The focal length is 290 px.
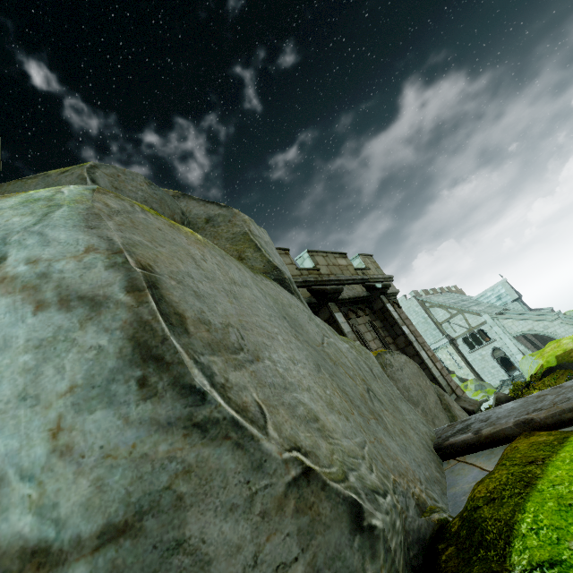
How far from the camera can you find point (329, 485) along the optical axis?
109 cm

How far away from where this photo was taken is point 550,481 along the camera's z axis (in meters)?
1.29

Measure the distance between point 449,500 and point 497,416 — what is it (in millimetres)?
1137

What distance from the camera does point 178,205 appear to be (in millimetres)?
3754

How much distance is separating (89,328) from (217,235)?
3.21m

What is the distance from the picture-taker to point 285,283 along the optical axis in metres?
3.39

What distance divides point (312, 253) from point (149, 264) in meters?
8.71

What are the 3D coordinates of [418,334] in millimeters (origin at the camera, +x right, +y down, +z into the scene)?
(5128, 1860, 11125)

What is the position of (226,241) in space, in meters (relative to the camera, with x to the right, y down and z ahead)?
(-0.84, -0.63, 3.97)

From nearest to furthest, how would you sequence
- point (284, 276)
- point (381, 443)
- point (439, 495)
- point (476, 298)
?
point (381, 443), point (439, 495), point (284, 276), point (476, 298)

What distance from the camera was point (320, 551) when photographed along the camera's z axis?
0.98 meters

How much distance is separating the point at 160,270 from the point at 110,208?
0.54 m

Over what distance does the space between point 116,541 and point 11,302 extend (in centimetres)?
87

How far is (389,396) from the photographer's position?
3078 mm

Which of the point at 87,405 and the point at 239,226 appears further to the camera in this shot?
the point at 239,226

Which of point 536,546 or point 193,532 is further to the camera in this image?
point 536,546

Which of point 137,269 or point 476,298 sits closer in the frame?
point 137,269

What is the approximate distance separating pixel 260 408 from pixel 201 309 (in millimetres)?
526

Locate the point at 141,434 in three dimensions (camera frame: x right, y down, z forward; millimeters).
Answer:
(-465, 477, 921)

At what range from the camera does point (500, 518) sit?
1.27 m

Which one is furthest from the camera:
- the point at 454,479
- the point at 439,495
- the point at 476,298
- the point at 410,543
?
the point at 476,298

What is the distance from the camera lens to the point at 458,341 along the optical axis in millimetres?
35531

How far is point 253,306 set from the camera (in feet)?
6.30
